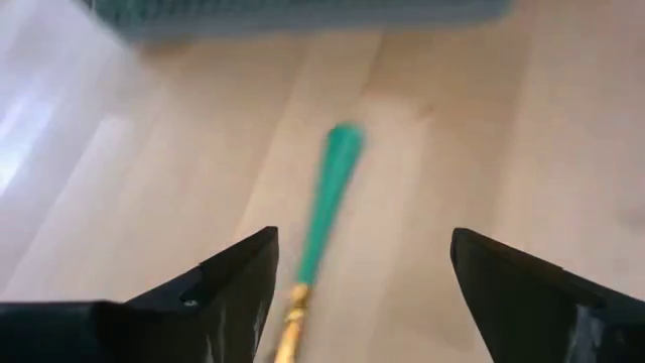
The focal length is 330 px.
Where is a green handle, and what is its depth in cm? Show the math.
Location: (344, 137)
Endpoints: (312, 282), (348, 123)
Size in pixels = √((348 − 312)² + (282 − 123)²) = 163 px
Real size ≈ 10.2 cm
Depth = focal length × real size / size in pixels = 330 × 10.2 / 163 = 20.7 cm
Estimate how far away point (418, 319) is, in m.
0.170
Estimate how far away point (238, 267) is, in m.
0.075
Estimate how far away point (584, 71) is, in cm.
20.2
